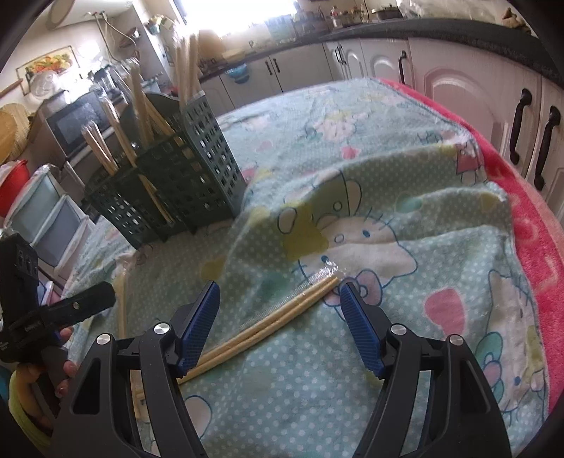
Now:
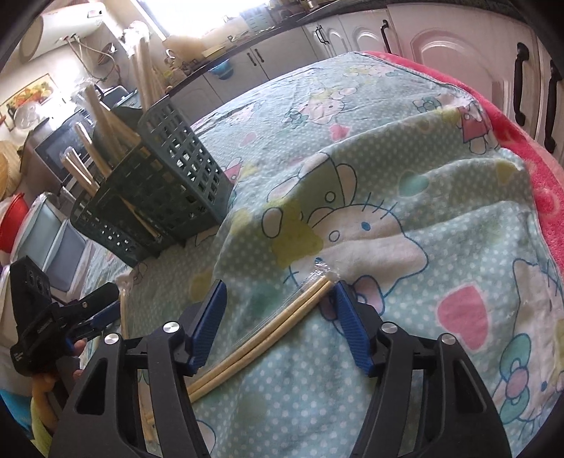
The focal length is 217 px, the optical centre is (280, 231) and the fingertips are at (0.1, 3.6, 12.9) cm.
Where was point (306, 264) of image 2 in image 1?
[314, 260]
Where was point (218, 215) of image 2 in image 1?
[234, 209]
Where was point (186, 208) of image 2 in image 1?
[205, 198]
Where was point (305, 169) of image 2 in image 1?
[319, 180]
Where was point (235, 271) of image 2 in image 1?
[249, 258]
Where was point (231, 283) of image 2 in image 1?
[244, 268]
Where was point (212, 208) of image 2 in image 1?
[230, 201]
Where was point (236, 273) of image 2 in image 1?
[250, 260]
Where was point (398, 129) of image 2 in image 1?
[401, 157]
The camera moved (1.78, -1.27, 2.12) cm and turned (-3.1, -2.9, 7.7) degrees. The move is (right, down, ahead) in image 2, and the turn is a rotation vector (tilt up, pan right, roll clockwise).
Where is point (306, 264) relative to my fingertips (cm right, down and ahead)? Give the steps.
Match in image 1: (314, 260)
Lens distortion: small
Without the rotation = (314, 260) rotated by (3.1, 2.9, -7.7) degrees = (328, 243)
Parallax in x = 328 - 306 = 22 px
Pixels from centre = 328 - 280 = 48 px
Depth = (focal length * move right - pixels from centre * move ahead) / parallax = (217 * 1.78 - 48 * 2.12) / 22 = (386.26 - 101.76) / 22 = 284.5 / 22 = 12.9 cm
Right of the camera = (x - centre x) * depth / focal length = (306 - 280) * 12.9 / 217 = 1.5 cm
Down from the camera = (y - centre y) * depth / focal length = (264 - 231) * 12.9 / 217 = 2.0 cm
Offset = (right, down, depth) - fingertips = (1.5, 2.0, 12.9) - (0.1, 3.6, 12.9) = (1.4, -1.6, 0.0) cm
Would closing now pinch that exact spot? maybe
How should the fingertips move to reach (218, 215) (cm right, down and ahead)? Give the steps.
Match in image 1: (234, 209)
Lens distortion: small
Without the rotation = (234, 209) rotated by (3.1, 2.9, -7.7) degrees = (242, 203)
Parallax in x = 242 - 218 = 24 px
Pixels from centre = 242 - 280 = -38 px
Depth = (focal length * move right - pixels from centre * move ahead) / parallax = (217 * 1.78 - (-38) * 2.12) / 24 = (386.26 - (-80.56)) / 24 = 466.82 / 24 = 19.5 cm
Right of the camera: about -5.8 cm
Down from the camera: about -1.5 cm
Offset = (right, down, depth) - fingertips = (-5.8, -1.5, 19.5) - (0.1, 3.6, 12.9) = (-5.9, -5.1, 6.6) cm
Would closing now pinch that exact spot? no
